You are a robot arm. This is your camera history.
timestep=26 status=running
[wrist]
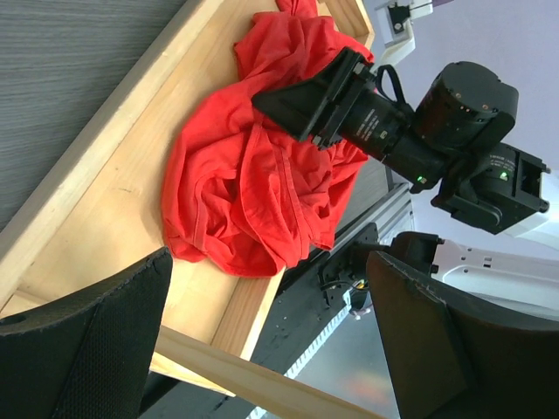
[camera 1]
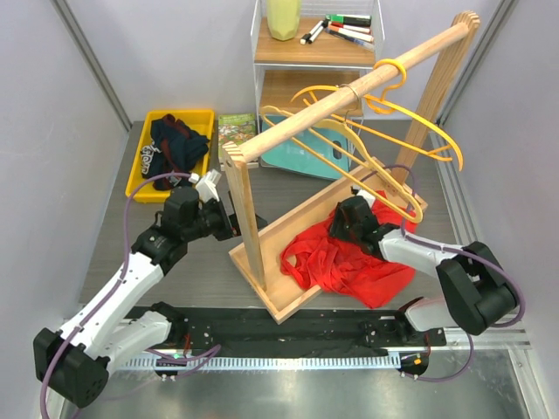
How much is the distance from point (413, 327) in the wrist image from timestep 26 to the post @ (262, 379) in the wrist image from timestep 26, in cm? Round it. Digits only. 9
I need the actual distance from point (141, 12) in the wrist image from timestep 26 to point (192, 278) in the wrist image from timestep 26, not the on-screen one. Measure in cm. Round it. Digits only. 26
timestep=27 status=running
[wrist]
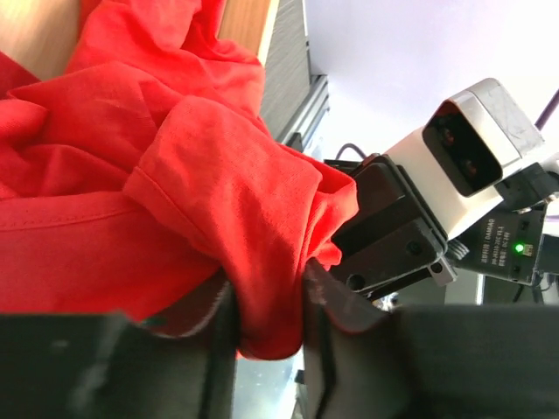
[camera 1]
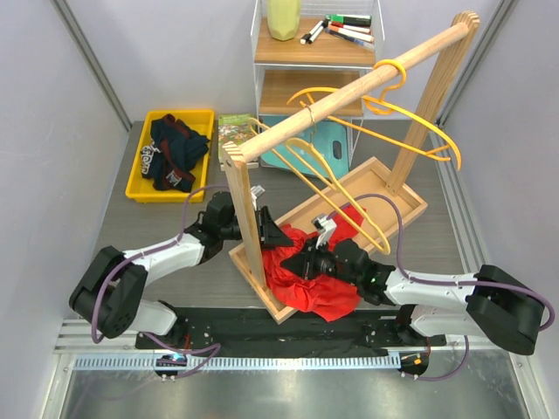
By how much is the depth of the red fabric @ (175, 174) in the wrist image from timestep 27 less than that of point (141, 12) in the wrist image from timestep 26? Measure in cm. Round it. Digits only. 20
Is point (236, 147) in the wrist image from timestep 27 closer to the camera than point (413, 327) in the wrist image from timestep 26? Nope
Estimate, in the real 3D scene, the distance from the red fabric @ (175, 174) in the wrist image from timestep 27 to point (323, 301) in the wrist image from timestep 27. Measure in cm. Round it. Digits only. 7
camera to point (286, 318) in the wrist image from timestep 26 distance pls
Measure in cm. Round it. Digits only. 47
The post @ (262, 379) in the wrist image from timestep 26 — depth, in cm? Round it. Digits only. 16
